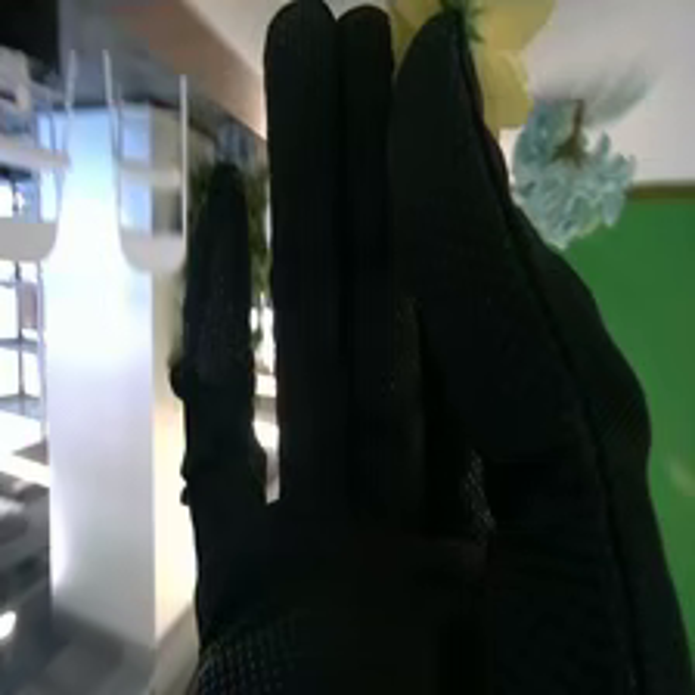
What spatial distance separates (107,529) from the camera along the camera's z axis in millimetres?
2776

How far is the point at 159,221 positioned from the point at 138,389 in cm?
73.7

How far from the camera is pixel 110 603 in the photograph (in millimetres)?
2820

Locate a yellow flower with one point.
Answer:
(510,63)

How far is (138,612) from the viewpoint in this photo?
278.3cm

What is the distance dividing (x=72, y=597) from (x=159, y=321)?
1.56 m

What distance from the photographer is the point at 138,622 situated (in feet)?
9.14

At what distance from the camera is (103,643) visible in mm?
2848

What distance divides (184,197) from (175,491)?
1356mm

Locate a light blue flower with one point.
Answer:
(569,175)

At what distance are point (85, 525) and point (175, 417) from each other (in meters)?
0.88

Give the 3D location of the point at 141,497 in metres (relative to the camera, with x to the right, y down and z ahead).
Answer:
(-1.629, 0.669, 2.704)

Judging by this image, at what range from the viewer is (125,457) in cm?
270.0

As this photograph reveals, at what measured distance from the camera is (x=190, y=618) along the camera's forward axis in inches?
123.16

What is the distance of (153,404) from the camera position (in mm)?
2651

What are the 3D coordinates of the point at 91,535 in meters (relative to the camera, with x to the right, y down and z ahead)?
(-2.096, 0.866, 2.808)
